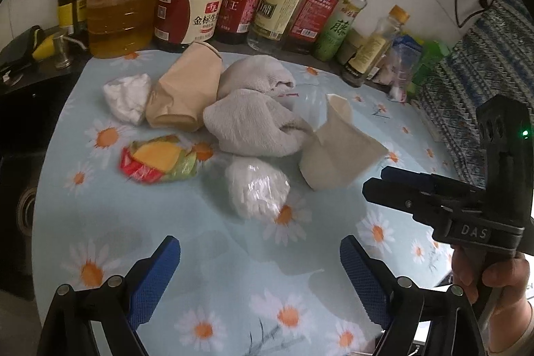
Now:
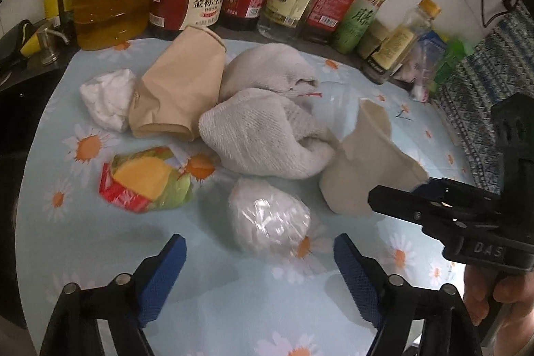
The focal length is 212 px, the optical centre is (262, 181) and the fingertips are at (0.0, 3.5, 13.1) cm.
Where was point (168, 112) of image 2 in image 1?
[180, 105]
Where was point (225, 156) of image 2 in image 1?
[223, 138]
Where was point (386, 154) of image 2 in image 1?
[351, 138]
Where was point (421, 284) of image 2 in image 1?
[402, 264]
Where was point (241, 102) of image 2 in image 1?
[235, 98]
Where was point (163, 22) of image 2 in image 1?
[168, 36]
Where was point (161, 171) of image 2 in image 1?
[173, 151]
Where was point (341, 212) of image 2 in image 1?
[318, 187]
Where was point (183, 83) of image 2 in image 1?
[190, 85]
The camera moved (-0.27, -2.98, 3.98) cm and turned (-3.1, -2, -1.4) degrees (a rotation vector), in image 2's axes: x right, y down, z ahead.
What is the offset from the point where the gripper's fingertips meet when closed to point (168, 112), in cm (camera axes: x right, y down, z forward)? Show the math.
Match in image 1: (180, 105)
Lens distortion: large, but it mostly cancels out here
With the camera's turn undone = (180, 105) rotated by (3.1, 2, 1.4) degrees = (189, 91)
Shift in x = 189 - 168 = 21 px
Pixels from centre = 189 - 262 = -73 px
Depth = (focal length * move right - pixels from centre * move ahead) / shift = (212 * (-0.27) - (-73) * 3.98) / 21 = (-57.24 - (-290.54)) / 21 = 233.3 / 21 = 11.1 cm
Right of the camera ≈ -5.5 cm
Down from the camera ≈ -4.0 cm
From the fingertips = (right, down, depth) - fingertips = (-5.5, -4.0, 11.1) - (0.0, 3.5, 13.1) = (-5.5, -7.5, -2.0) cm
Would the fingertips close on that exact spot? no
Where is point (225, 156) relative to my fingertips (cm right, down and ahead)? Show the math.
Match in image 1: (223, 138)
Lens distortion: small
With the camera's turn undone = (223, 138) rotated by (3.1, 2, 1.4) degrees = (231, 125)
Shift in y = 125 - 156 = -31 px
Pixels from centre = 125 - 181 = -56 px
Depth = (focal length * move down - pixels from centre * move ahead) / shift = (212 * (-2.98) - (-56) * 3.98) / (-31) = (-631.76 - (-222.88)) / (-31) = -408.88 / (-31) = 13.2 cm
Right of the camera = (x - centre x) * depth / focal length = (225 - 262) * 13.2 / 212 = -2.3 cm
Down from the camera = (y - centre y) * depth / focal length = (156 - 181) * 13.2 / 212 = -1.6 cm
From the fingertips = (right, down, depth) - fingertips = (-2.3, -1.6, 13.2) - (0.0, 3.5, 13.1) = (-2.3, -5.1, 0.1) cm
Would the fingertips close on that exact spot? no
